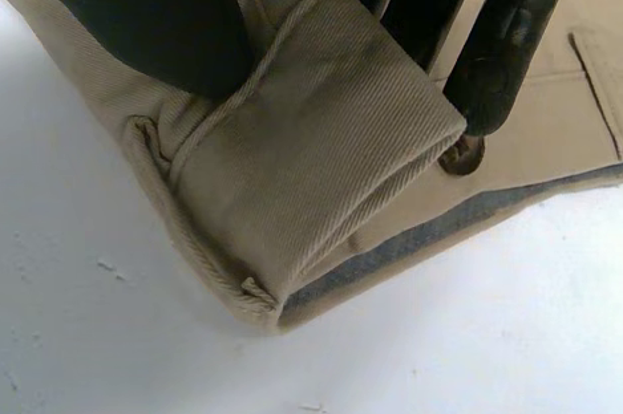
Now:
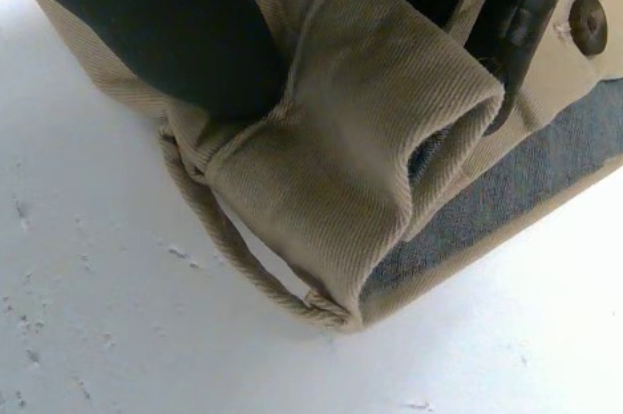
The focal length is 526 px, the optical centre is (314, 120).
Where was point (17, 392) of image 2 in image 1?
out of view
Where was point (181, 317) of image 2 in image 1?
[104, 322]
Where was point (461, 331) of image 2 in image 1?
[360, 343]
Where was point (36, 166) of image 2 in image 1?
out of view
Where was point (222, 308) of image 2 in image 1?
[142, 315]
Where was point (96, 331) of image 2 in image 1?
[27, 332]
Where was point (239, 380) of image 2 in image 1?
[153, 378]
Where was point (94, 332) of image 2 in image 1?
[26, 333]
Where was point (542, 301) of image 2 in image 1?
[439, 319]
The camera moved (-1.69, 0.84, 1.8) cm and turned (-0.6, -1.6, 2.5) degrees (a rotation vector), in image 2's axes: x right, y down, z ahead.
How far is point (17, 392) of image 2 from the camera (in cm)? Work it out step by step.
Same point in image 1: out of view, so can't triangulate
Estimated depth ≈ 9.6 cm
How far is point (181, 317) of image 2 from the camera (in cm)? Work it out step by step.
Same point in image 1: (104, 322)
Lens distortion: small
Corrected for the turn = (104, 322) rotated by (0.6, 1.6, -2.5) degrees = (130, 322)
Disparity in x = 130 - 181 = -51 px
Pixels from centre = 130 - 314 = -184 px
Depth = (focal length × move right - pixels from centre × move ahead) / disparity = (526 × (-1.69) - (-184) × 1.8) / (-51) = (-888.94 - (-331.2)) / (-51) = -557.74 / (-51) = 10.9 cm
